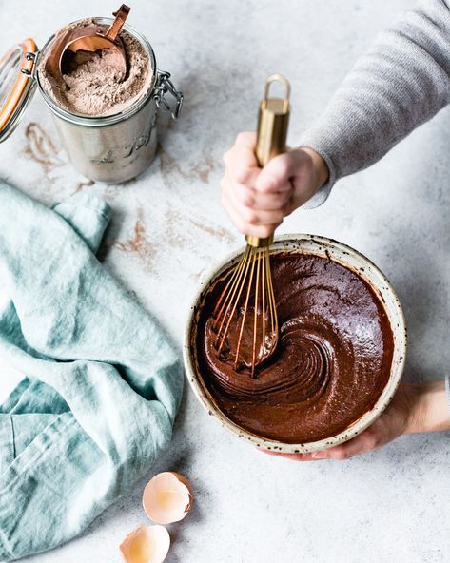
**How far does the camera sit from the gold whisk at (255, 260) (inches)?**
About 35.8 in.

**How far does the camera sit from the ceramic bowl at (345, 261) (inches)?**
About 37.1 in.

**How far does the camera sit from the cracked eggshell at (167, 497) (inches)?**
About 39.8 in.

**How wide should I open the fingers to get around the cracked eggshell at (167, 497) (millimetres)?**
About 46 mm.

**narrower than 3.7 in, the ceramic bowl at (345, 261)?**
No.

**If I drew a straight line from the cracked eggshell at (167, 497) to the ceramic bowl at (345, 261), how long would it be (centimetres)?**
About 27.7 cm.

